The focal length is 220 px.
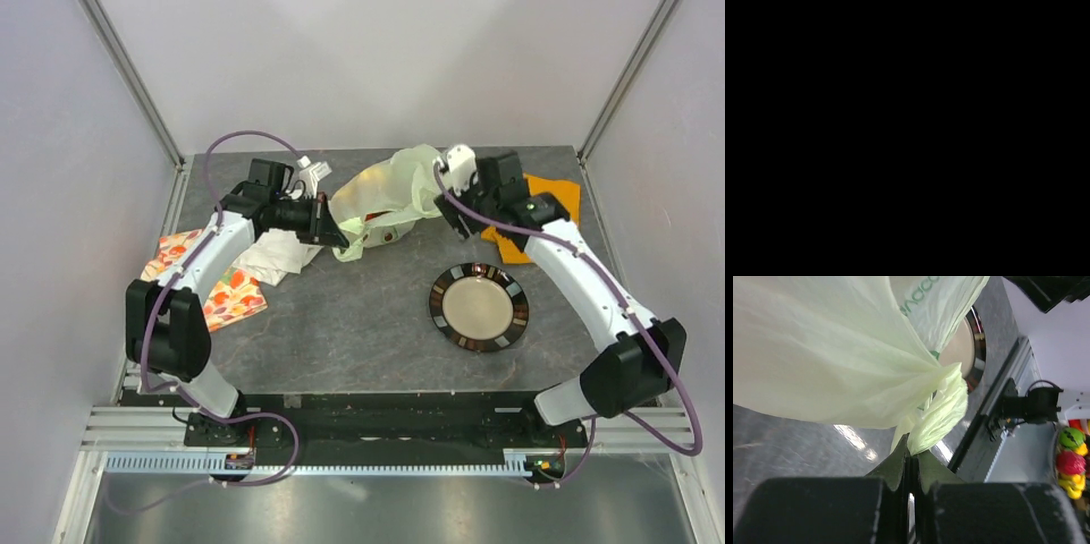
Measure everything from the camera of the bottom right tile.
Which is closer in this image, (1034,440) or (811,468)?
(811,468)

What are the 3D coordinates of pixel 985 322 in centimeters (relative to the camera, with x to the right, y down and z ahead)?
(18.2, -22.9, 56.4)

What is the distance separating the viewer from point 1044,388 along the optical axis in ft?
1.731

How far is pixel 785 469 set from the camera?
0.259 metres

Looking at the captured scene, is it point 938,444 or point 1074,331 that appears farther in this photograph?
point 1074,331

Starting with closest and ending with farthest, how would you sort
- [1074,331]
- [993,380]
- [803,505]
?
[803,505]
[993,380]
[1074,331]

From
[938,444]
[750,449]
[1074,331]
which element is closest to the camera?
[750,449]

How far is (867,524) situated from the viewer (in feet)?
0.097

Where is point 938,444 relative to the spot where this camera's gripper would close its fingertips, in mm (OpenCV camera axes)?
(50, 50, 299)

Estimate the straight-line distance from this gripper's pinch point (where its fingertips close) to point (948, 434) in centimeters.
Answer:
32.9

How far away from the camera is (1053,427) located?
0.949 metres

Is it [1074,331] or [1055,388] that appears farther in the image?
[1074,331]

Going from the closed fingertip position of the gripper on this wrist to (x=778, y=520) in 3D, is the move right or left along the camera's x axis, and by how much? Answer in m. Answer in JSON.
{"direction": "left", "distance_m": 0.017}

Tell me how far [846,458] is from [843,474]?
23mm

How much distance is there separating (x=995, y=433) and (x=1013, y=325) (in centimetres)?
35.7

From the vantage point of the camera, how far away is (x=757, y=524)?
0.029 m

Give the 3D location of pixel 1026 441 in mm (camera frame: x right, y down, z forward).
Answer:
(389, 105, 755)

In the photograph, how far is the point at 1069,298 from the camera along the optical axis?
0.238m

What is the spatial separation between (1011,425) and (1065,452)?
13.74 inches

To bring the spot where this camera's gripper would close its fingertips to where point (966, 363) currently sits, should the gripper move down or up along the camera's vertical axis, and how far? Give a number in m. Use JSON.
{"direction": "up", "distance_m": 0.125}

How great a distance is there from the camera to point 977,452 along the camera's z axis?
1.780 ft

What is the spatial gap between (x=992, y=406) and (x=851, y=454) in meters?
0.418

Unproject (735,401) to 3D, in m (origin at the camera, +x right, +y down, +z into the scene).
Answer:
(-0.181, -0.010, 0.219)

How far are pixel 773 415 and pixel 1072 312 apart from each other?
79.2 centimetres

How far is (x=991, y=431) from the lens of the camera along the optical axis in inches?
22.64

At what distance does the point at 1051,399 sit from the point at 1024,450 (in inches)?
11.35

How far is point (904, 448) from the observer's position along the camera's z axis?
4.53 inches
